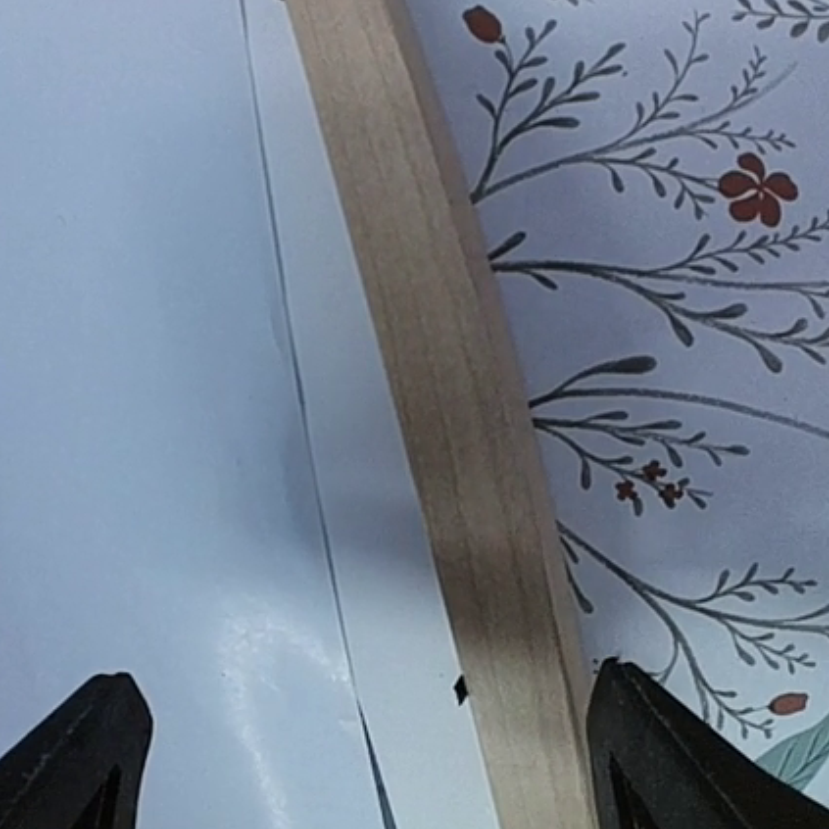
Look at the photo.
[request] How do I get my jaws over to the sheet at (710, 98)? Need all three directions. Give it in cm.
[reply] right 6.7 centimetres / up 8.8 centimetres / forward 5.7 centimetres
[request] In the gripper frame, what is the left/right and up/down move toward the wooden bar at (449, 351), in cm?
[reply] right 1.6 centimetres / up 3.9 centimetres
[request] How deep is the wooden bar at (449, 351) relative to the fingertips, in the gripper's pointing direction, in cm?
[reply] 4.8 centimetres
